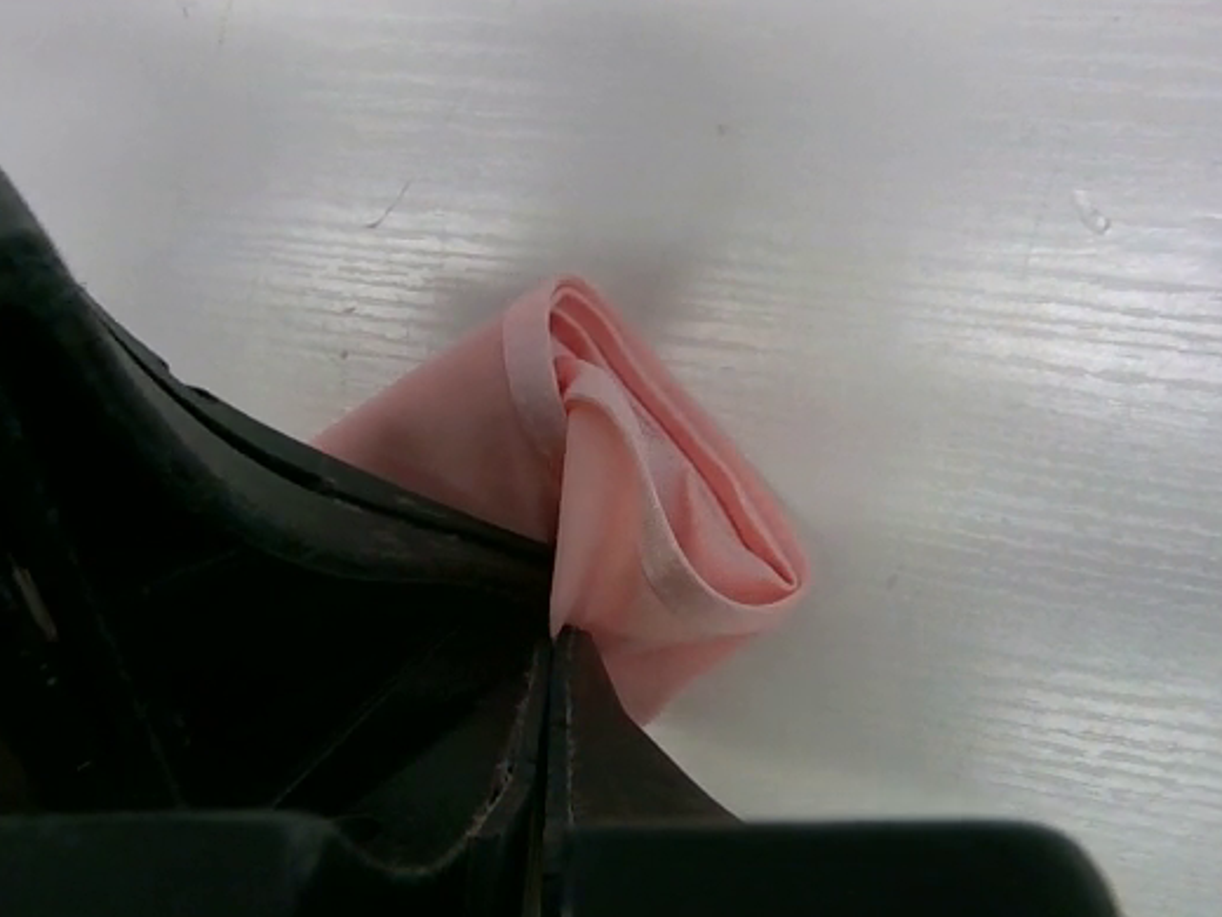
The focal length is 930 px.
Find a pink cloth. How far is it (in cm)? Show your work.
Position in the image: (551, 429)
Edges: (442, 353), (728, 655)
Size in pixels = √((728 − 442)² + (655 − 353)²) = 416 px
Real size ≈ 7.1 cm
Depth = focal length × real size ÷ size in pixels = 930 × 7.1 ÷ 416 = 15.9 cm
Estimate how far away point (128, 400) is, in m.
0.075
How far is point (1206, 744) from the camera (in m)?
0.152
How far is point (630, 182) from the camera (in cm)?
16.2
